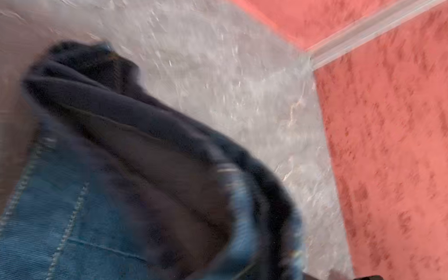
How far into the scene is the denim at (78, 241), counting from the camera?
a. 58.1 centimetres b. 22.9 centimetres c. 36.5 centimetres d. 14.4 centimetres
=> b. 22.9 centimetres
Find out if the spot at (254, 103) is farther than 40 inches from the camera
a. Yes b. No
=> b. No
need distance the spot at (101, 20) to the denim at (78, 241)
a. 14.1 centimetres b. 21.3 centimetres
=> b. 21.3 centimetres
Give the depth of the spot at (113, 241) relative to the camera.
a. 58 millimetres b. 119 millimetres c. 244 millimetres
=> c. 244 millimetres
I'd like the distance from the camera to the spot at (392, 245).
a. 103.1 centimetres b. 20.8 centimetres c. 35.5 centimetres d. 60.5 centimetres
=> d. 60.5 centimetres
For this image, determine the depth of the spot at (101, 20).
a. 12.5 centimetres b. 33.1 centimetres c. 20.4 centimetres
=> b. 33.1 centimetres
